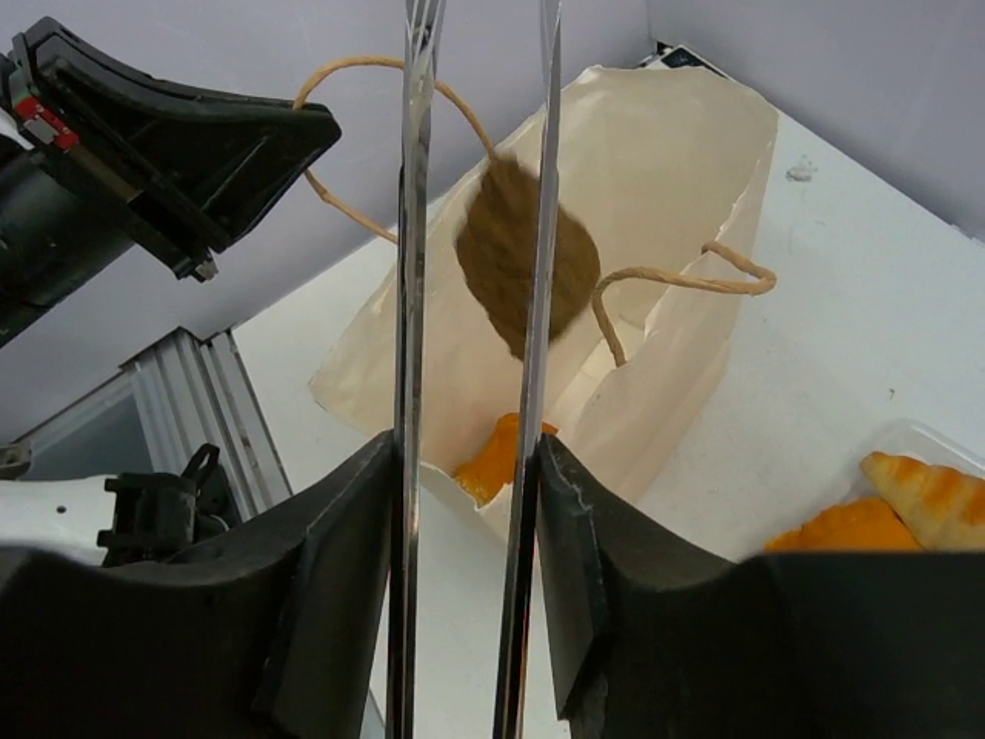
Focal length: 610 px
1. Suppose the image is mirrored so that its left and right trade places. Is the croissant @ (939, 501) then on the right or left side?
left
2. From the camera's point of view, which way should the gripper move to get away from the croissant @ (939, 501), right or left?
left
